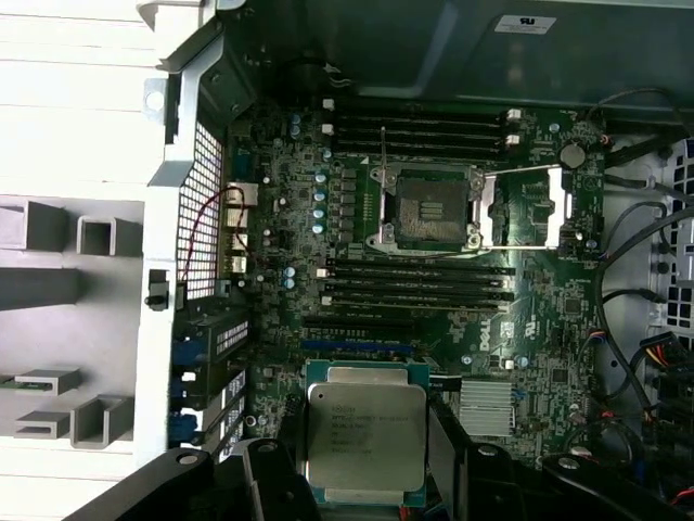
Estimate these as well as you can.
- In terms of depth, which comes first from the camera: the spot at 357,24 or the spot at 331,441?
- The spot at 331,441, I think.
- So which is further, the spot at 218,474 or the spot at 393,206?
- I'd go with the spot at 393,206.
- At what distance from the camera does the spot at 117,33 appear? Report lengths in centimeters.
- Maybe 37.5 cm.
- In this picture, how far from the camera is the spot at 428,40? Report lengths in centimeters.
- 27.0 cm, roughly.
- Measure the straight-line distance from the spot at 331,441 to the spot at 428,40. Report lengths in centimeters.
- 24.3 cm or so.
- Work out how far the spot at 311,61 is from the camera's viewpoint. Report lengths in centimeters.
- I'd estimate 30.2 cm.
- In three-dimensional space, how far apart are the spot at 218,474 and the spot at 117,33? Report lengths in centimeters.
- About 41.1 cm, straight-line.
